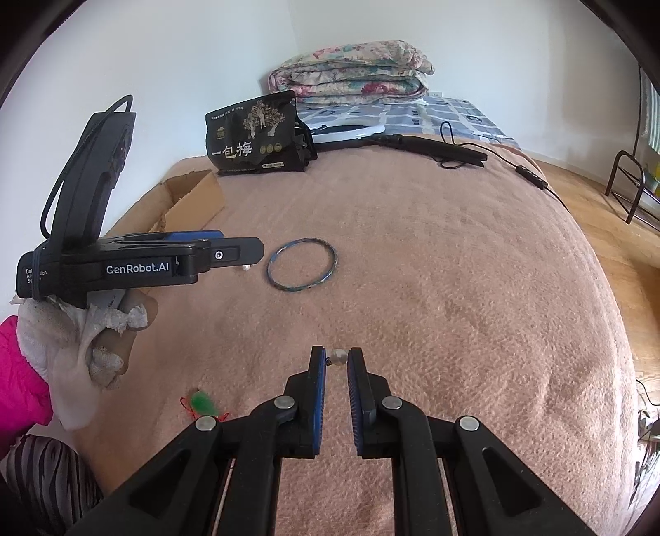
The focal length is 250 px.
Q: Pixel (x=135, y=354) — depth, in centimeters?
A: 20.9 centimeters.
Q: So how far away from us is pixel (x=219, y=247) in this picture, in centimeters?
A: 14.7 centimeters.
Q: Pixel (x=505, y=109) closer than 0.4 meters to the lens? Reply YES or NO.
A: NO.
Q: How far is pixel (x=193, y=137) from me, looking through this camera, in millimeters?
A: 689 millimeters.
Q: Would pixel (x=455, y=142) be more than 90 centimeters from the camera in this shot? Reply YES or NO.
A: NO.
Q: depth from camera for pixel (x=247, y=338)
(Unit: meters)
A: 0.205 meters.
